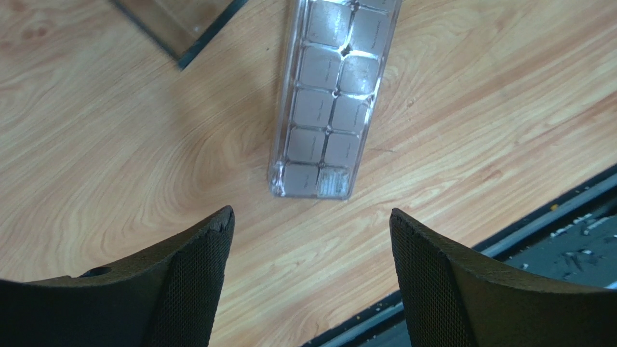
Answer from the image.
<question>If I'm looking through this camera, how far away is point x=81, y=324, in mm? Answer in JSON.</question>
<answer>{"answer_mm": 53}</answer>
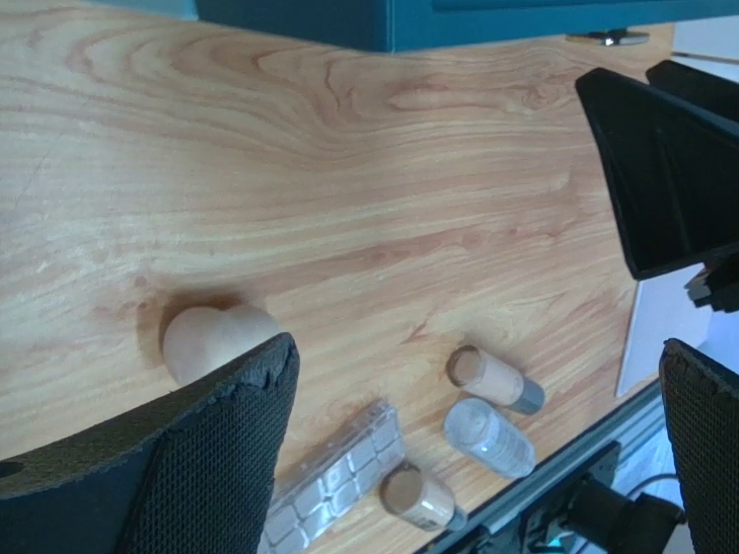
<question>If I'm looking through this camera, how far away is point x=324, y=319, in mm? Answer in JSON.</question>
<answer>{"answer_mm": 385}</answer>
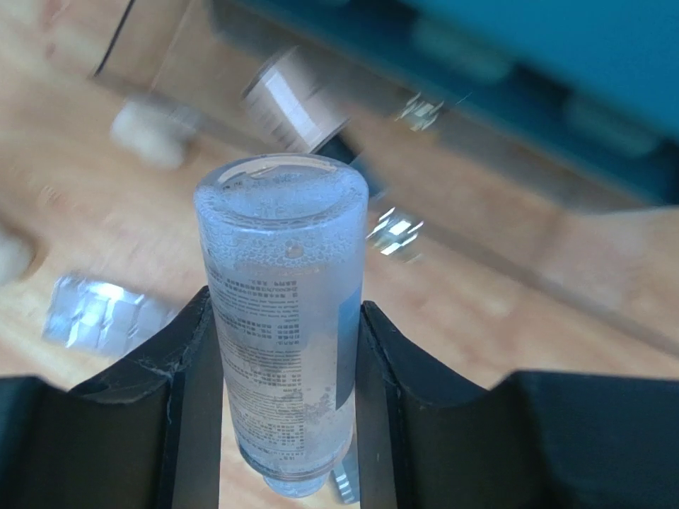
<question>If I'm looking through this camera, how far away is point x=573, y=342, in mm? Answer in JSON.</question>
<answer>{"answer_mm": 400}</answer>
